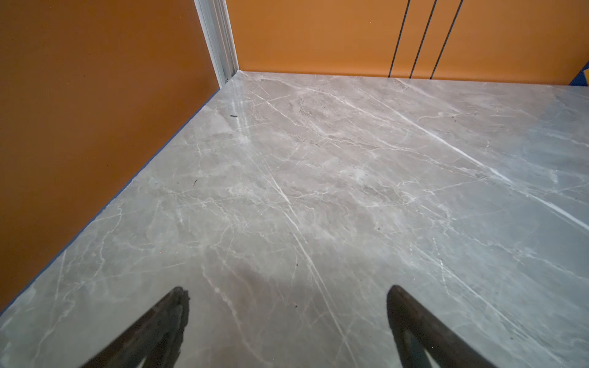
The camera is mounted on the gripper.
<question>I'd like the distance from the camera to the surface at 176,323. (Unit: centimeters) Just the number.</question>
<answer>8</answer>
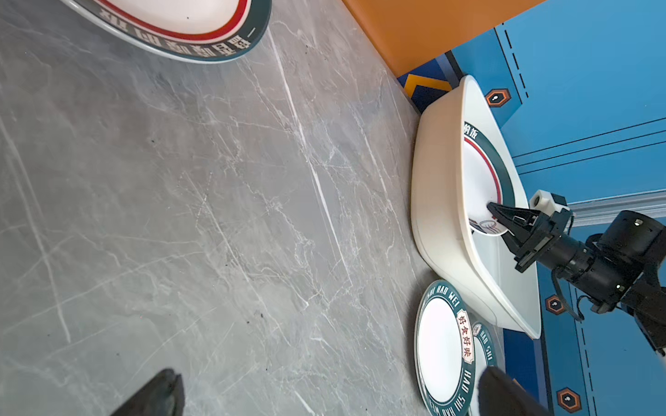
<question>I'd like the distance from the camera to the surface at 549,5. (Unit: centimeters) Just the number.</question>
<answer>42</answer>
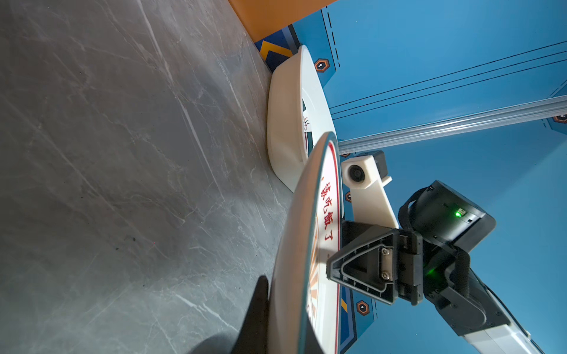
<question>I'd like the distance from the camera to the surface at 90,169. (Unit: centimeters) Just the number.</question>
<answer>15</answer>
